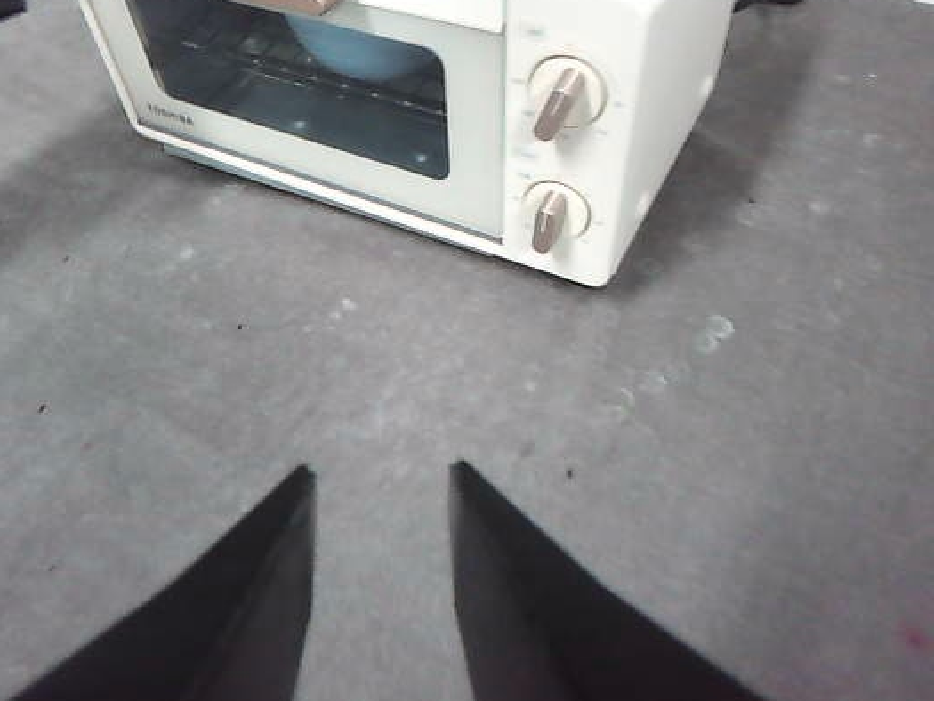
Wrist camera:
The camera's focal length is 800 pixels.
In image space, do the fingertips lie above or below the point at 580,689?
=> above
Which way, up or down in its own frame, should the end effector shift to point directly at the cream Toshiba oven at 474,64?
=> up
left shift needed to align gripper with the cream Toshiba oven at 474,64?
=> nope
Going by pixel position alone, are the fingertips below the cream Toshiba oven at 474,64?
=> yep
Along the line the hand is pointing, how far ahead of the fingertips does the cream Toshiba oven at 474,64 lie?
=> 30.0 centimeters
